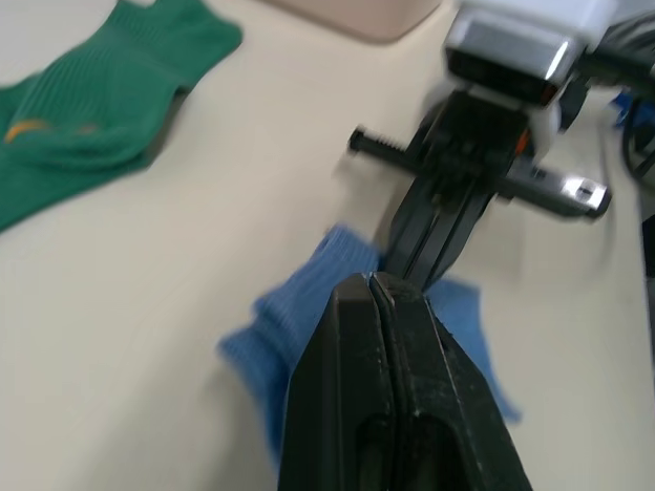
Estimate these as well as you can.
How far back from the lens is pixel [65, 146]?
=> around 22.0 cm
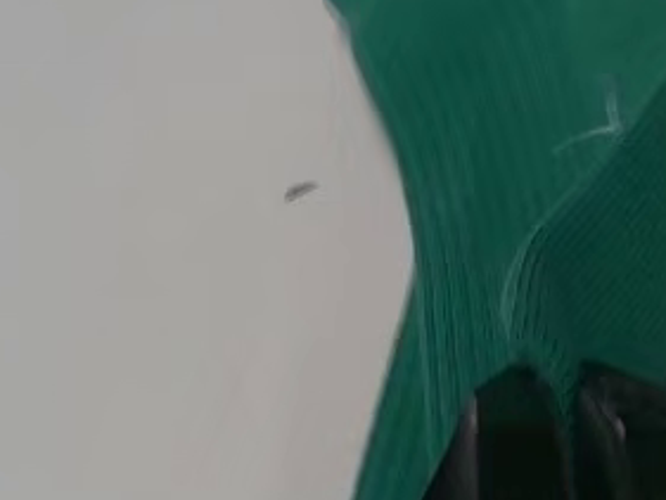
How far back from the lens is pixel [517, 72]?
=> around 17.7 cm
